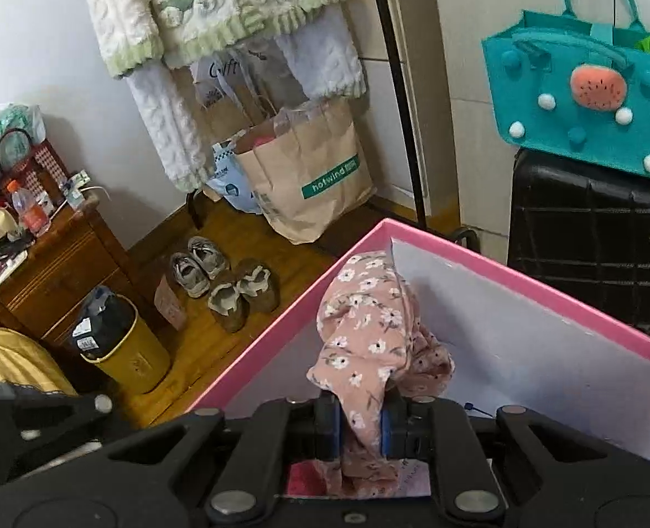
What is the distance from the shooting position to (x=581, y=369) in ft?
0.516

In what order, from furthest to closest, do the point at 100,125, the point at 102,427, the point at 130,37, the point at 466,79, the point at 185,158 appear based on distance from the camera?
the point at 100,125
the point at 185,158
the point at 466,79
the point at 130,37
the point at 102,427

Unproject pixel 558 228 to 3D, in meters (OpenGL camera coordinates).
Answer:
(0.391, 0.066, -0.615)

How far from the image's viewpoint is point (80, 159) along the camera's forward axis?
1.208 meters

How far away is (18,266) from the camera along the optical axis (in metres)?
0.878

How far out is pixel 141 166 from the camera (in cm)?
139.6

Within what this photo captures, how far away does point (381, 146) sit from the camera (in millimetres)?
1242

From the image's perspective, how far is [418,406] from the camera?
0.097m

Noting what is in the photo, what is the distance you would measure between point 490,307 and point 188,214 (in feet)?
5.229

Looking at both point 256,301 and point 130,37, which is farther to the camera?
point 256,301

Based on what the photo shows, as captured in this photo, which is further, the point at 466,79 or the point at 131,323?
the point at 131,323

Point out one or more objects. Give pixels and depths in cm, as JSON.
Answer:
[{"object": "scrunchie", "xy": [377, 334], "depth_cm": 12.1}]

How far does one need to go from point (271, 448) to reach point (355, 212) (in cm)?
136.9

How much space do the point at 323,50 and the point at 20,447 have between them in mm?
1078

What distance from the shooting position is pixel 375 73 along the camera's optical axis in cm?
104.6

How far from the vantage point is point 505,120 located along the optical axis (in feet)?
1.962

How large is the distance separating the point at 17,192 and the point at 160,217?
2.286 ft

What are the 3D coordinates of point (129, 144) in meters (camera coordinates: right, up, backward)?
(-0.704, 0.437, -1.323)
